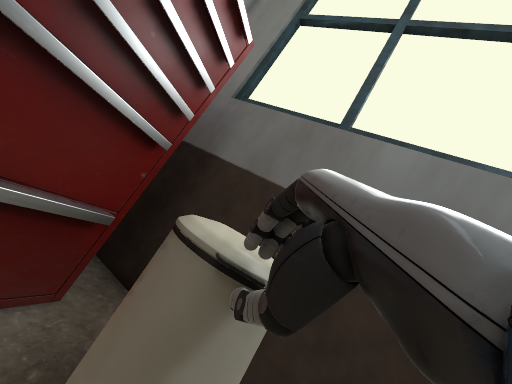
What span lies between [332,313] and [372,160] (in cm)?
48.8

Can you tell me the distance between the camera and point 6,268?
375 mm

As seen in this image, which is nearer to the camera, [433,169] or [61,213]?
[61,213]

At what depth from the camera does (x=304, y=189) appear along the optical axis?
0.147m

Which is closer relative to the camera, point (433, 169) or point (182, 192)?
point (433, 169)

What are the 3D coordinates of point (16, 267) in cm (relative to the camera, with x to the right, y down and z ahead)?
(-48.9, 15.4, 38.7)

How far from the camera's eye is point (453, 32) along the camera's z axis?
786 mm

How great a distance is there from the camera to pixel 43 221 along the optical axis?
0.392 m

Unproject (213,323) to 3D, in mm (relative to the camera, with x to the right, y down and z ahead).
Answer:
(-55, 169, 244)

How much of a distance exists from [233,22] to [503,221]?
0.924 m

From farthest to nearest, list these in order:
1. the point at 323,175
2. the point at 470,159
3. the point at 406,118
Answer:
1. the point at 406,118
2. the point at 470,159
3. the point at 323,175

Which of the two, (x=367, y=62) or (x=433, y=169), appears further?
(x=367, y=62)

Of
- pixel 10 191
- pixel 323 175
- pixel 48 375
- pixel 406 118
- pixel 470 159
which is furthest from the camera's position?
pixel 406 118

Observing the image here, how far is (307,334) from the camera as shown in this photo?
50.8 cm

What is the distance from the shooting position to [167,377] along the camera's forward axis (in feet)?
0.748

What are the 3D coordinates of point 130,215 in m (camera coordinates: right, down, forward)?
(-0.533, 0.100, 0.804)

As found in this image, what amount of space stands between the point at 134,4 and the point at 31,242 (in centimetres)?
52.0

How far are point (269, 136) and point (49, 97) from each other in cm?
61.3

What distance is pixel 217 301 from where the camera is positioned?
248 millimetres

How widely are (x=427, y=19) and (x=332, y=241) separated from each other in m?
1.367

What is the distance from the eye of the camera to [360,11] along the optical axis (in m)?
1.009

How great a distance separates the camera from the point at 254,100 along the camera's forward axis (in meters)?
0.903

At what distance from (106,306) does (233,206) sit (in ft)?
1.573
